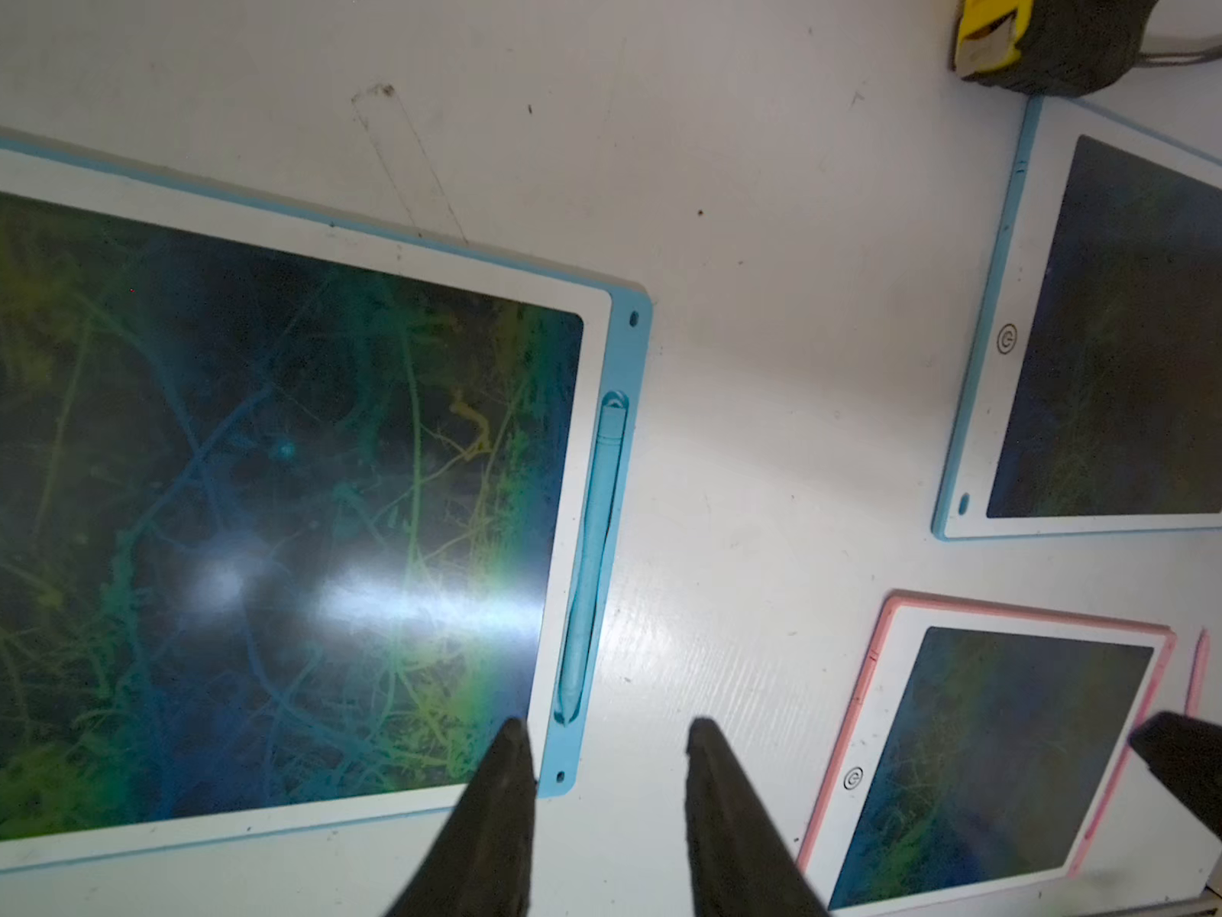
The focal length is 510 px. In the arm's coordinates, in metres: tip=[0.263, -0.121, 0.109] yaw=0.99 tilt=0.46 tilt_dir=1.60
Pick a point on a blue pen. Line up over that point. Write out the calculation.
Blue pen: at (616, 406)
Spot straight below the gripper: (507, 549)
Offset right in the image ≈ 0.042 m
Offset up in the image ≈ 0.048 m
Image right, in the arm's axes = (cos(yaw), sin(yaw)) = (cos(0.99), sin(0.99)) = (0.549, 0.836)
Image up, in the arm's axes = (-sin(yaw), cos(yaw)) = (-0.836, 0.549)
Move = offset right × image right + offset up × image up = 0.042 × (0.549, 0.836) + 0.048 × (-0.836, 0.549) = (-0.017, 0.061) m
Target = tip + move = (0.263, -0.121) + (-0.017, 0.061) = (0.246, -0.060) m
Distance to move = √((-0.017)² + 0.061²) = 0.063 m
Lined up before moving (within 0.02 m)? 0.063 ≥ 0.02, so no
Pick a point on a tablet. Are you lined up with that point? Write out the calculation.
Tablet: at (1156, 262)
Spot straight below the gripper: (507, 549)
Offset right in the image ≈ 0.354 m
Offset up in the image ≈ 0.107 m
Image right, in the arm's axes = (cos(yaw), sin(yaw)) = (cos(0.99), sin(0.99)) = (0.549, 0.836)
Image up, in the arm's axes = (-sin(yaw), cos(yaw)) = (-0.836, 0.549)
Move = offset right × image right + offset up × image up = 0.354 × (0.549, 0.836) + 0.107 × (-0.836, 0.549) = (0.105, 0.355) m
Target = tip + move = (0.263, -0.121) + (0.105, 0.355) = (0.368, 0.234) m
Distance to move = √(0.105² + 0.355²) = 0.370 m
Lined up (within 0.02 m)? 0.370 ≥ 0.02, so no
